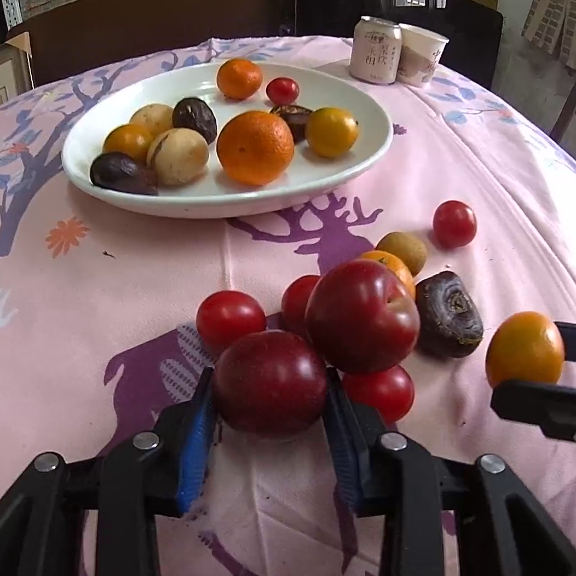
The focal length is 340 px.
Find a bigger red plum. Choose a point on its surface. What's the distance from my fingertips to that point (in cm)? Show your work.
Where the fingertips would meet: pixel (268, 383), depth ≈ 13.1 cm
Bigger red plum: pixel (361, 315), depth ≈ 10.4 cm
Forward = object depth - fingertip depth = 10.4 - 13.1 = -2.7 cm
Right of the fingertips ≈ 3.0 cm
Down from the fingertips ≈ -2.8 cm
Straight-line distance = sqrt(forward^2 + right^2 + down^2) = sqrt((-2.7)^2 + 3.0^2 + (-2.8)^2) = 4.9 cm
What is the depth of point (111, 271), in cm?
17.5
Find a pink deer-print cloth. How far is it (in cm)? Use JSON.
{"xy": [27, 318], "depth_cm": 15.6}
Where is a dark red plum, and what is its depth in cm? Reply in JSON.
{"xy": [271, 381], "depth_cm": 9.5}
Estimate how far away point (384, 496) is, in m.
0.063
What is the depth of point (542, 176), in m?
0.254
